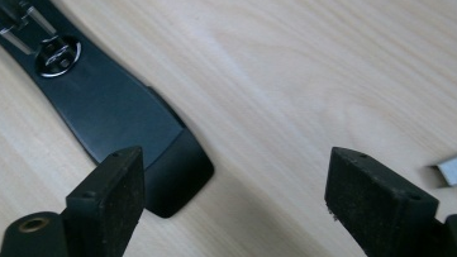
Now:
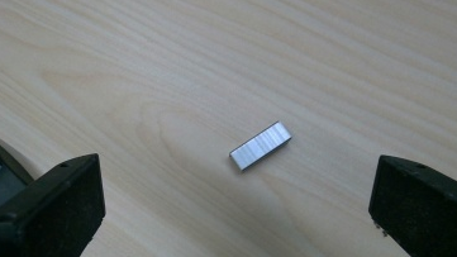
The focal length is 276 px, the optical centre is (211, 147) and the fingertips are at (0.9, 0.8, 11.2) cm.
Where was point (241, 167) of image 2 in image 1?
[450, 182]
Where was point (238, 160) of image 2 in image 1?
[448, 174]
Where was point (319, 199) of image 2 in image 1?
out of view
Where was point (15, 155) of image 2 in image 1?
[184, 118]
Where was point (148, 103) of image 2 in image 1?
[334, 89]
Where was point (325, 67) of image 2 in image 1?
out of view
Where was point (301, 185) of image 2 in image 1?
out of view
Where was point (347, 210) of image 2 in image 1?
out of view
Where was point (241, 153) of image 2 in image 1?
[452, 168]
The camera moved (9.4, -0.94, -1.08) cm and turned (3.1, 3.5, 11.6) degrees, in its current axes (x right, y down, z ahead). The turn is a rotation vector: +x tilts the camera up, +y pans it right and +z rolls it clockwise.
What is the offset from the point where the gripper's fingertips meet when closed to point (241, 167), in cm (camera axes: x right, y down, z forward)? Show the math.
In image 1: (450, 182)
Lens distortion: small
Corrected for the turn = (450, 182) rotated by (-3.1, -3.5, -11.6) degrees = (426, 150)
Shift in x = 426 − 241 = 185 px
Pixels from centre = 426 − 211 = 215 px
Depth = (focal length × move right − pixels from centre × move ahead) / shift = (276 × 9.4 − 215 × (-1.08)) / 185 = (2594.4 − (-232.2)) / 185 = 2826.6 / 185 = 15.3 cm
Right of the camera = (x − centre x) × depth / focal length = (241 − 211) × 15.3 / 276 = 1.7 cm
Down from the camera = (y − centre y) × depth / focal length = (167 − 147) × 15.3 / 276 = 1.1 cm
Offset = (right, down, depth) − fingertips = (1.7, 1.1, 15.3) − (0.9, 0.8, 11.2) = (0.8, 0.3, 4.1) cm
Would closing now pinch that exact spot? no
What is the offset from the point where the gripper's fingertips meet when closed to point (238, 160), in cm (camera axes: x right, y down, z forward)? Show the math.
In image 1: (448, 174)
Lens distortion: small
Corrected for the turn = (448, 174) rotated by (-3.1, -3.5, -11.6) degrees = (423, 143)
Shift in x = 423 − 238 = 185 px
Pixels from centre = 423 − 211 = 212 px
Depth = (focal length × move right − pixels from centre × move ahead) / shift = (276 × 9.4 − 212 × (-1.08)) / 185 = (2594.4 − (-228.96)) / 185 = 2823.36 / 185 = 15.3 cm
Right of the camera = (x − centre x) × depth / focal length = (238 − 211) × 15.3 / 276 = 1.5 cm
Down from the camera = (y − centre y) × depth / focal length = (160 − 147) × 15.3 / 276 = 0.7 cm
Offset = (right, down, depth) − fingertips = (1.5, 0.7, 15.3) − (0.9, 0.8, 11.2) = (0.6, -0.1, 4.1) cm
Would closing now pinch that exact spot? no
